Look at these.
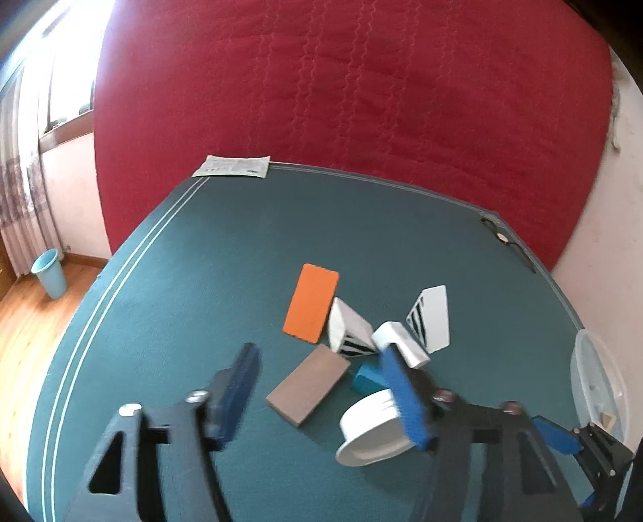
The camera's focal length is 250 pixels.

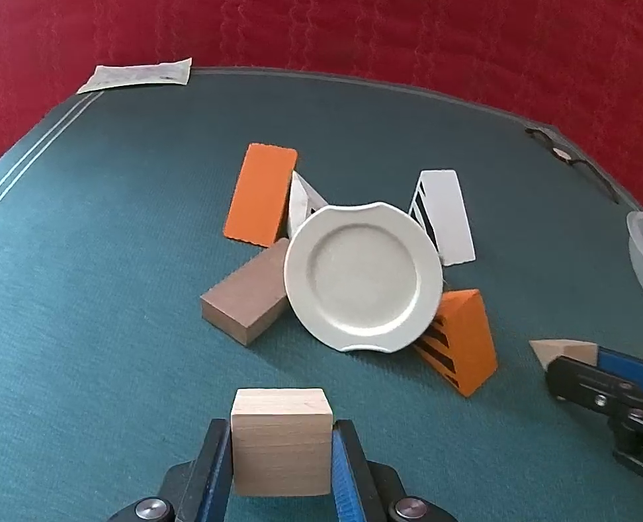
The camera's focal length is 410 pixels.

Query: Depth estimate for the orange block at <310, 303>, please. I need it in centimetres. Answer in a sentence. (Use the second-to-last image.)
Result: The image puts the orange block at <310, 303> at a depth of 19.5 cm.
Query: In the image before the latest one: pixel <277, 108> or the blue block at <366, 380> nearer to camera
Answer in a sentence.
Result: Weighing pixel <277, 108> against the blue block at <366, 380> for camera distance, the nearer is the blue block at <366, 380>.
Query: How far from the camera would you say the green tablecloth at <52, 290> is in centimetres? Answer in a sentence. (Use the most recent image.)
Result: The depth of the green tablecloth at <52, 290> is 17.6 cm.
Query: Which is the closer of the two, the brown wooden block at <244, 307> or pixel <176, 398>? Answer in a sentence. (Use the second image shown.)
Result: Of the brown wooden block at <244, 307> and pixel <176, 398>, the one in front from the camera's view is pixel <176, 398>.
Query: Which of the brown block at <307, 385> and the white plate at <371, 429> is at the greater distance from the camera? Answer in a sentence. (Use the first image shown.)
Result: Of the brown block at <307, 385> and the white plate at <371, 429>, the one sitting further away is the brown block.
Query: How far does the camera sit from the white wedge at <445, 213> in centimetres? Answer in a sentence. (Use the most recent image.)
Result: The depth of the white wedge at <445, 213> is 24.4 cm.
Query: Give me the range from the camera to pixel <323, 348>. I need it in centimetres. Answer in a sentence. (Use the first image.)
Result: Pixel <323, 348> lies at roughly 17.5 cm from the camera.
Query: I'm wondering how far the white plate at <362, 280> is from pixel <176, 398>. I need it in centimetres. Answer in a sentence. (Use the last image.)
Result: The distance of pixel <176, 398> from the white plate at <362, 280> is about 8.9 cm.
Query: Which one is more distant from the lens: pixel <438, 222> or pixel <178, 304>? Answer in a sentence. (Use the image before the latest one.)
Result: Depth comparison of pixel <438, 222> and pixel <178, 304>: the farther is pixel <438, 222>.
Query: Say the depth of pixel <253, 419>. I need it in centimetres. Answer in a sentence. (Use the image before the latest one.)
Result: Along the camera's viewing axis, pixel <253, 419> is 14.2 cm out.
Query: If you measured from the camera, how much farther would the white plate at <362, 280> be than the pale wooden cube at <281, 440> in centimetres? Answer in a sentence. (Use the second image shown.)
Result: With the pale wooden cube at <281, 440> set to zero depth, the white plate at <362, 280> sits at 6.3 cm.
